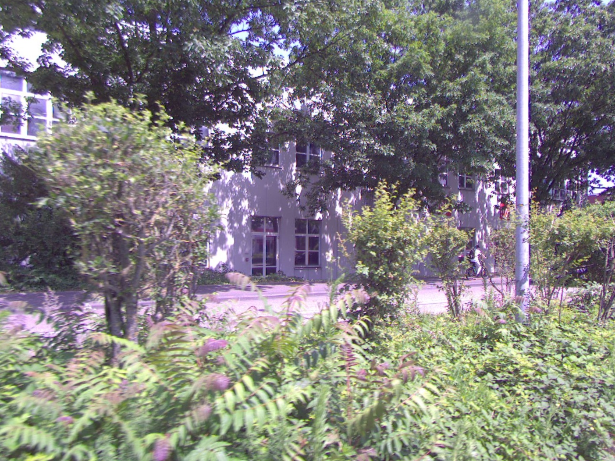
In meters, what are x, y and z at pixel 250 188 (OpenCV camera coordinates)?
(-3.37, -2.43, 25.81)

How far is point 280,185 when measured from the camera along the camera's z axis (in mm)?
26807

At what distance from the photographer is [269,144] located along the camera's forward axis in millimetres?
15544

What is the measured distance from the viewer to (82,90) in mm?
2635

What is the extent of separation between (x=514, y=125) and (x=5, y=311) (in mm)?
11294

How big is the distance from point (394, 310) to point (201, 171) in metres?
2.41

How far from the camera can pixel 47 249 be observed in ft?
45.1

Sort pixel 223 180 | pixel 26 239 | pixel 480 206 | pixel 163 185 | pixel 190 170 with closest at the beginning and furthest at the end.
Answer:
pixel 163 185 < pixel 190 170 < pixel 26 239 < pixel 223 180 < pixel 480 206

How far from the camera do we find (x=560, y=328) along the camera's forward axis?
15.7ft

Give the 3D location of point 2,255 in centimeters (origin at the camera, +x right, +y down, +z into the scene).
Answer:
(-976, 78, 1370)

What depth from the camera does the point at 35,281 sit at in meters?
13.5

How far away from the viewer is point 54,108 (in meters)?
2.68

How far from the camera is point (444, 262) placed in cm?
658

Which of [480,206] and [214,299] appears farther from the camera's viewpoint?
[480,206]

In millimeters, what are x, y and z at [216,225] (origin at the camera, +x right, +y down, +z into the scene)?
(-759, -37, 3580)

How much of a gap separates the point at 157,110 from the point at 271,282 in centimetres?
1385

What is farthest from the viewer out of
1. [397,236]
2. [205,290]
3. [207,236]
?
[205,290]

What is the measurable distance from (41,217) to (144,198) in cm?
1364

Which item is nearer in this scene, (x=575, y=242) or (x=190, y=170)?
(x=190, y=170)

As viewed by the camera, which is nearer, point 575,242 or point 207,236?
point 207,236

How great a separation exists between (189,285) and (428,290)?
12.9 metres

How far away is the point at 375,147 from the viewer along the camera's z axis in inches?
673

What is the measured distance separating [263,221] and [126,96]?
945 inches
